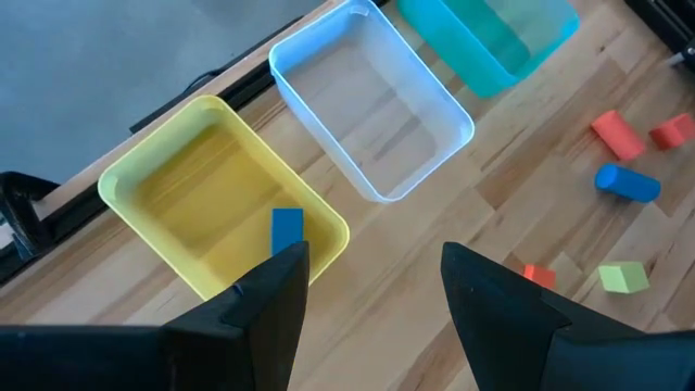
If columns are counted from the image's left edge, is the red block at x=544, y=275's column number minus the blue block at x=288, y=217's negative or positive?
positive
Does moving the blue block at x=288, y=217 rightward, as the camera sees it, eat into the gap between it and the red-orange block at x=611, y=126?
yes
